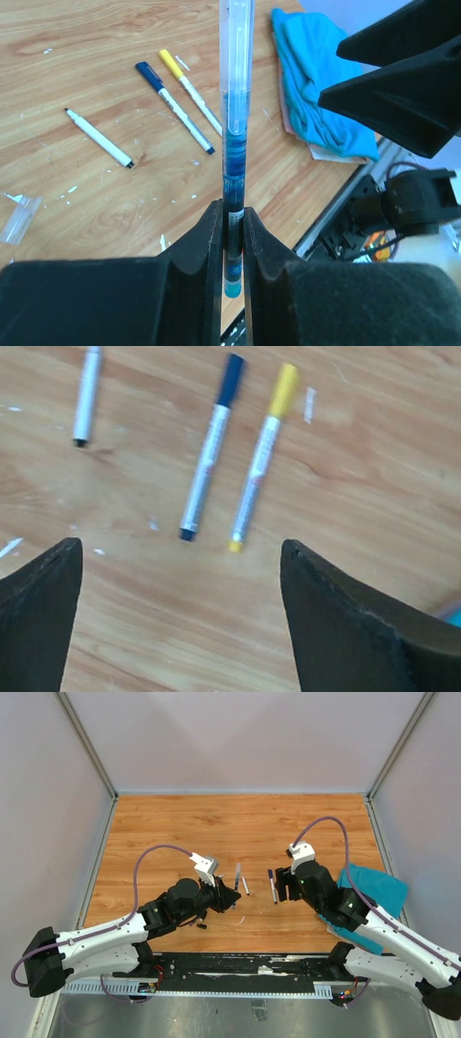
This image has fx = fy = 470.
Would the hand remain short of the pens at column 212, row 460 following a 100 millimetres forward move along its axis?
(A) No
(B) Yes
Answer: (B)
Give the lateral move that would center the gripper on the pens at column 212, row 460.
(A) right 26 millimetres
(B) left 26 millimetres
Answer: (A)
